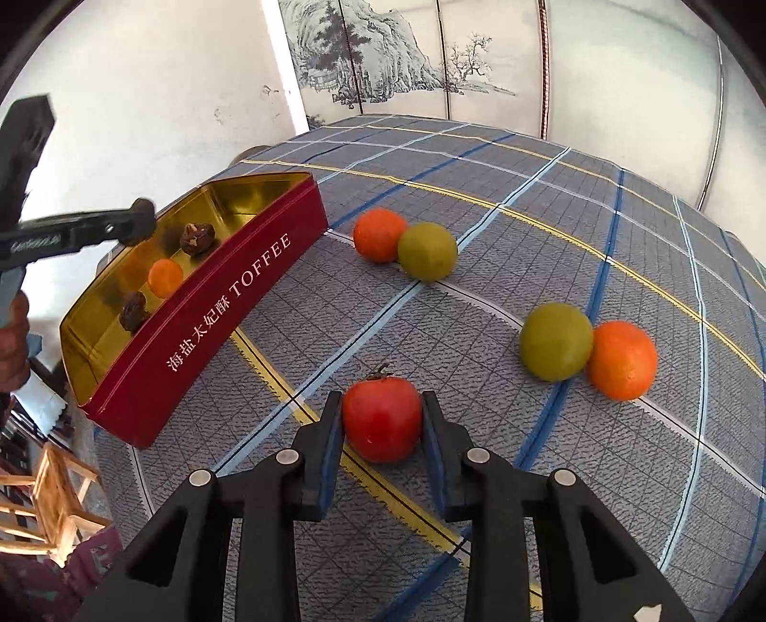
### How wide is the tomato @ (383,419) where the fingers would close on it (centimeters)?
About 3.2 centimeters.

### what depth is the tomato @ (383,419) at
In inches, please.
About 3.9 inches.

